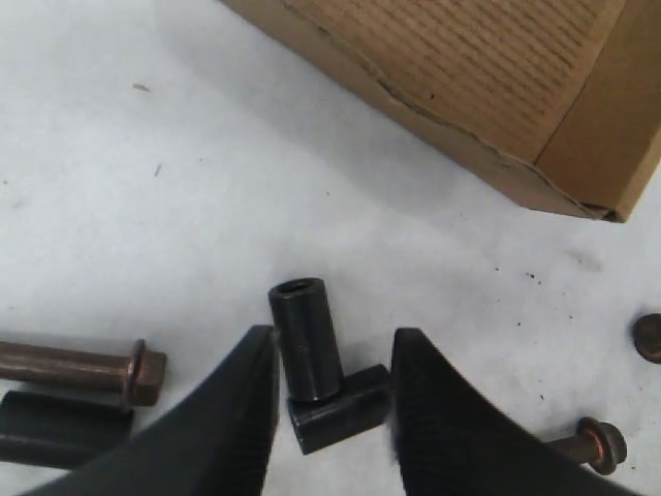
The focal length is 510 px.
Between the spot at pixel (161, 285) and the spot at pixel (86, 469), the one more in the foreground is the spot at pixel (86, 469).
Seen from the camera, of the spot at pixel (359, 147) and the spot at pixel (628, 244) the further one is the spot at pixel (628, 244).
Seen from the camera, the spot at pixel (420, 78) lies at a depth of 0.170 m.
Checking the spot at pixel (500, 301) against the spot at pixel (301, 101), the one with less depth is the spot at pixel (301, 101).
